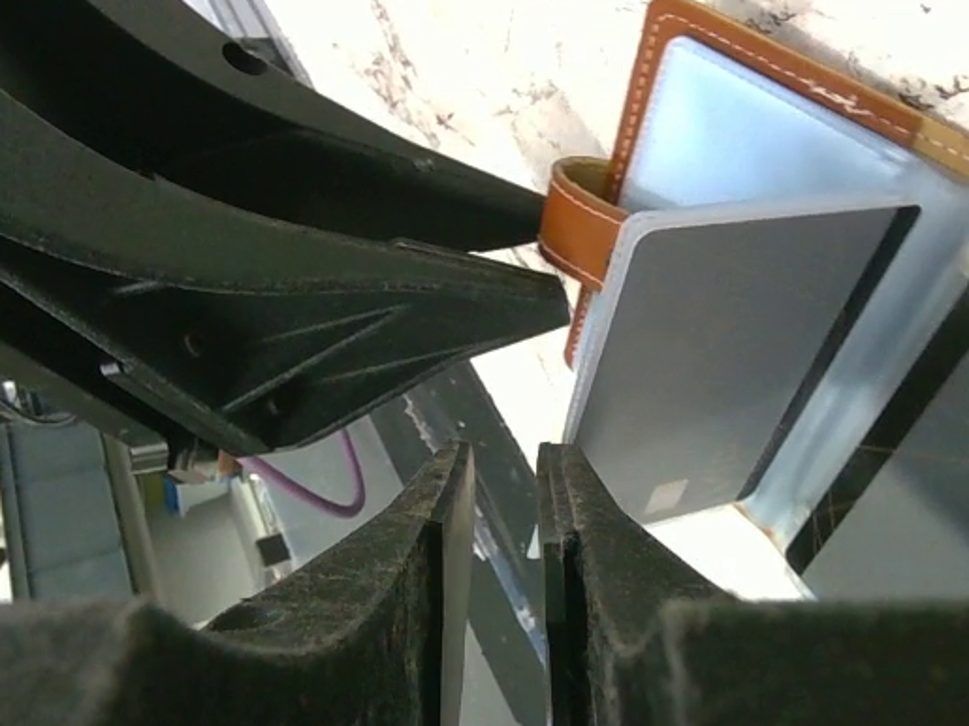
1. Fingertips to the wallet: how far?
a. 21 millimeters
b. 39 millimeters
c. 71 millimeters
c.
